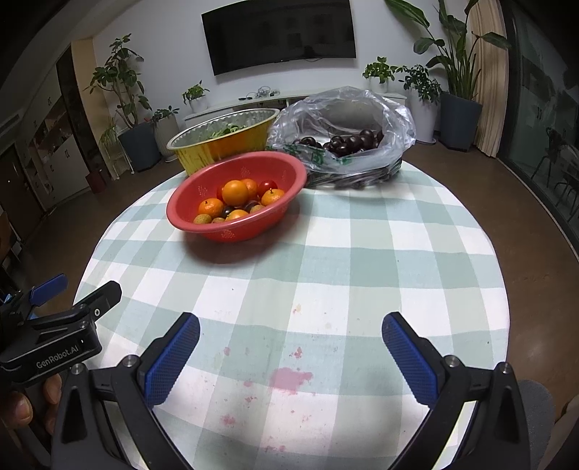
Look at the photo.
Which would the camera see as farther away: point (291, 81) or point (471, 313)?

Point (291, 81)

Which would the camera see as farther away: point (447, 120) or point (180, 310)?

Point (447, 120)

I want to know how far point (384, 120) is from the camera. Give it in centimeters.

25.5 cm

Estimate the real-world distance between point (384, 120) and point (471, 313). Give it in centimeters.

27.2 cm

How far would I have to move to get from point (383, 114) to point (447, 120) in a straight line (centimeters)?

195.4 cm

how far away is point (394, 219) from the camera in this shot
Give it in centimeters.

27.7 cm

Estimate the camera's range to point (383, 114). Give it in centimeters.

25.0 cm

